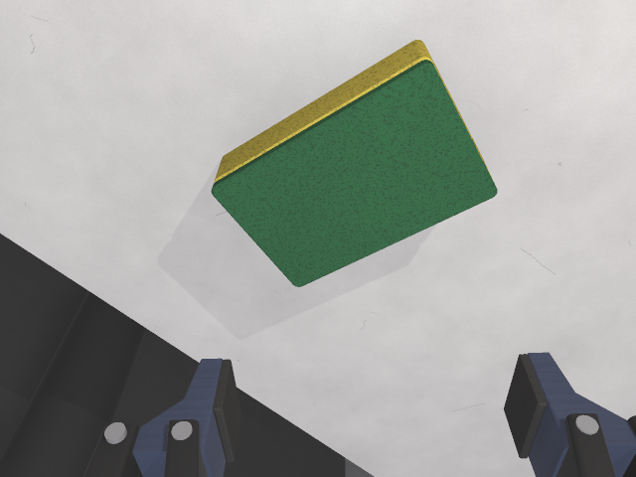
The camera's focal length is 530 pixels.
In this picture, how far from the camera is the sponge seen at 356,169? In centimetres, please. Around 22.7 cm
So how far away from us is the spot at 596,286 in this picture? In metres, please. Around 0.308 m
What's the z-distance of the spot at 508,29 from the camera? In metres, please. Around 0.221 m
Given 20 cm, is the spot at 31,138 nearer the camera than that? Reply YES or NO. NO
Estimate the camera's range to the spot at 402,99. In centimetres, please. Around 20.7 cm
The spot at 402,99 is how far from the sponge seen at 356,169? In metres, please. Around 0.036 m
